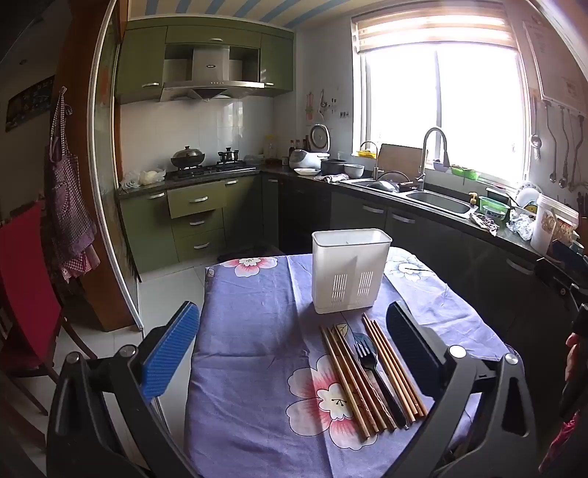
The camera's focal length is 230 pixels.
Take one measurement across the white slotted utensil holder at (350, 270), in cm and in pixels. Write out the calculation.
Physical span ≈ 16.5 cm
Opposite edges: (351, 229), (351, 310)
Span in pixels = 310 - 229 = 81 px
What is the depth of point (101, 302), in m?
1.016
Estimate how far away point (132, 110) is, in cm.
147.4
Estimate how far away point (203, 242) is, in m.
1.884
